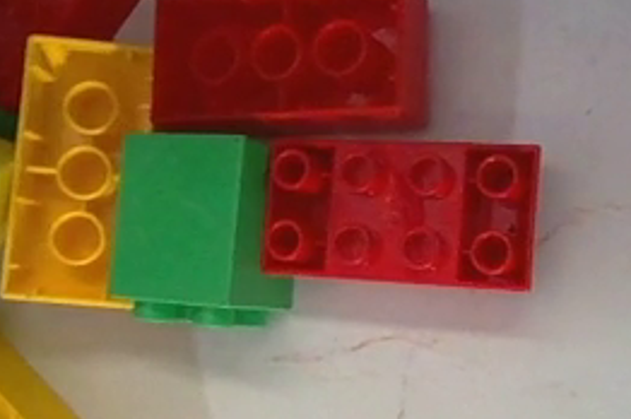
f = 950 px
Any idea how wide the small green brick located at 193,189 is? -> Roughly 1.3 in
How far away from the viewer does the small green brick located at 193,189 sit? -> Roughly 8.3 in
